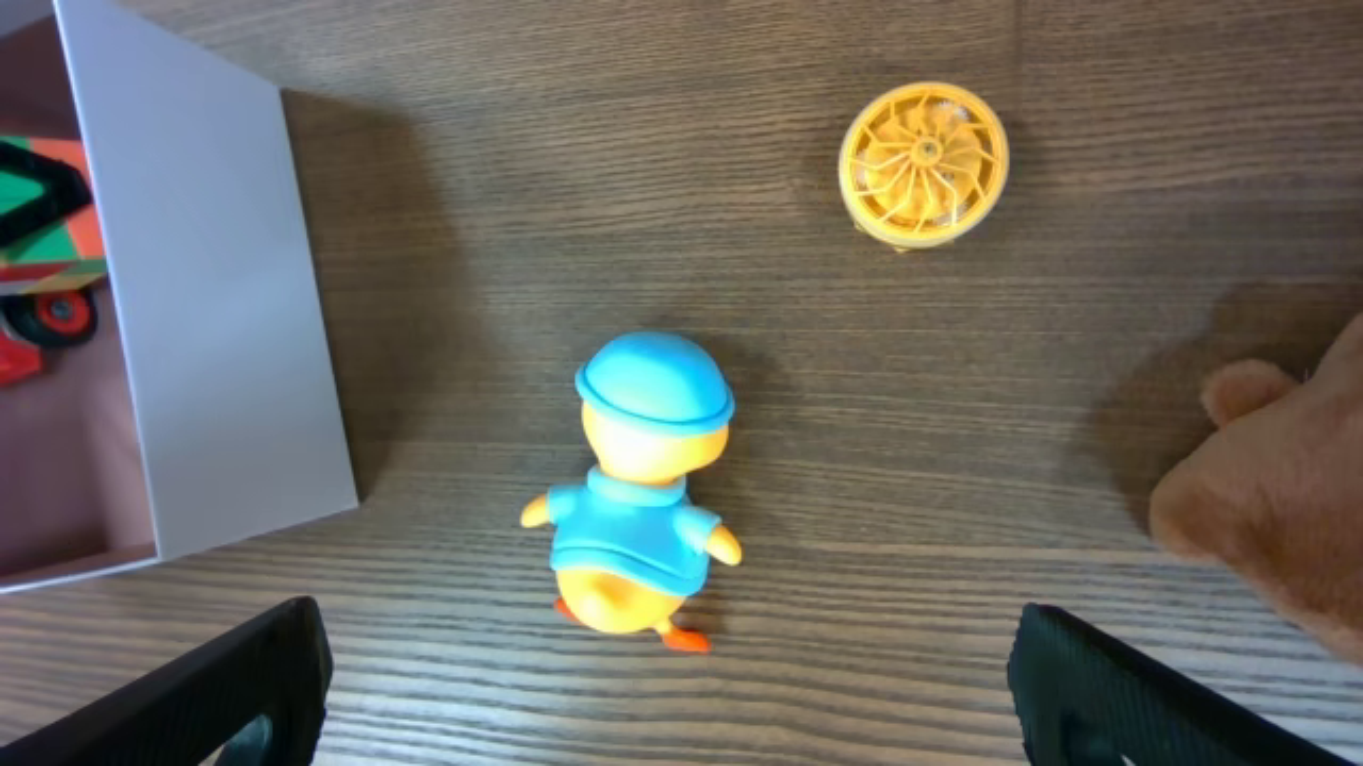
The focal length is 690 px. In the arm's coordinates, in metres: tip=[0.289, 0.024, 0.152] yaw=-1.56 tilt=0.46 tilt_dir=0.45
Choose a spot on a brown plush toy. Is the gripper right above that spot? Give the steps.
Brown plush toy: at (1257, 507)
Going straight down, the gripper lands at: (770, 469)
Gap right in the picture ≈ 0.131 m
Gap up in the picture ≈ 0.002 m
Picture right, in the arm's axes = (cos(yaw), sin(yaw)) = (cos(-1.56), sin(-1.56)) = (0.011, -1.000)
Picture up, in the arm's axes = (-sin(yaw), cos(yaw)) = (1.000, 0.011)
Move = gap right * picture right + gap up * picture up = 0.131 * (0.011, -1.000) + 0.002 * (1.000, 0.011) = (0.003, -0.131) m
Goal = tip + move = (0.289, 0.024) + (0.003, -0.131) = (0.292, -0.107) m
Length of the move = sqrt(0.003^2 + (-0.131)^2) = 0.131 m
Lined up (within 0.02 m)? 0.131 >= 0.02, so no
